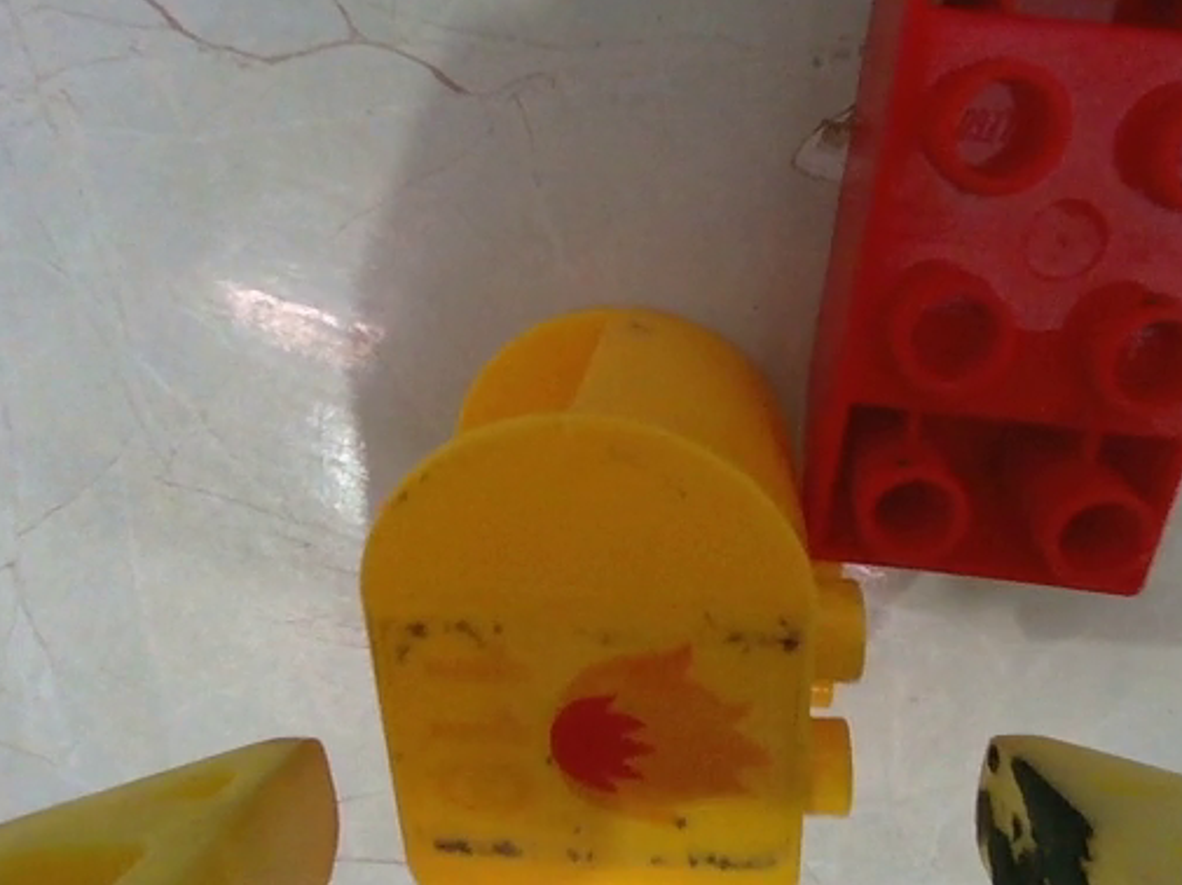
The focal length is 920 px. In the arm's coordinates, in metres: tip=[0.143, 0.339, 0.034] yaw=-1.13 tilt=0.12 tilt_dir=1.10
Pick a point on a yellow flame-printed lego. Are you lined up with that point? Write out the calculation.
Yellow flame-printed lego: at (593, 670)
Spot straight below the gripper: (654, 785)
Gap right in the picture ≈ -0.004 m
Gap up in the picture ≈ 0.020 m
Picture right, in the arm's axes = (cos(yaw), sin(yaw)) = (cos(-1.13), sin(-1.13)) = (0.427, -0.904)
Picture up, in the arm's axes = (-sin(yaw), cos(yaw)) = (0.904, 0.427)
Move = gap right * picture right + gap up * picture up = -0.004 * (0.427, -0.904) + 0.020 * (0.904, 0.427) = (0.016, 0.012) m
Goal = tip + move = (0.143, 0.339) + (0.016, 0.012) = (0.159, 0.351) m
Length of the move = sqrt(0.016^2 + 0.012^2) = 0.02000 m
Lined up (within 0.02 m)? 0.02000 >= 0.02, so no
